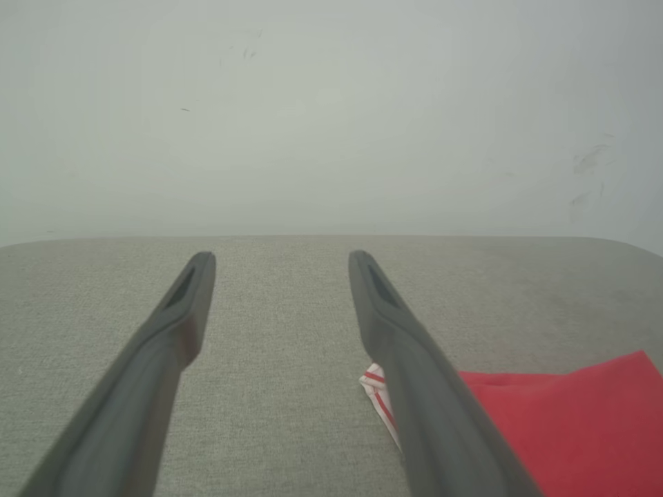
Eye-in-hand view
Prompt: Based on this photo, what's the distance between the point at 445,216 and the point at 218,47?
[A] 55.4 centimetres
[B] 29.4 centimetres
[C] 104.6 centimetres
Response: [A]

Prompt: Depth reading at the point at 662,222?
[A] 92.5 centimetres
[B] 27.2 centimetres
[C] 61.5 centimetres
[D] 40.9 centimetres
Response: [A]

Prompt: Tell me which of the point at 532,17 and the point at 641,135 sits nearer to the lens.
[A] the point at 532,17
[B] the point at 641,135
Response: [A]

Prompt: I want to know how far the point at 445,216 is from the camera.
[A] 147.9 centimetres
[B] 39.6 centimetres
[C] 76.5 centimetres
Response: [C]

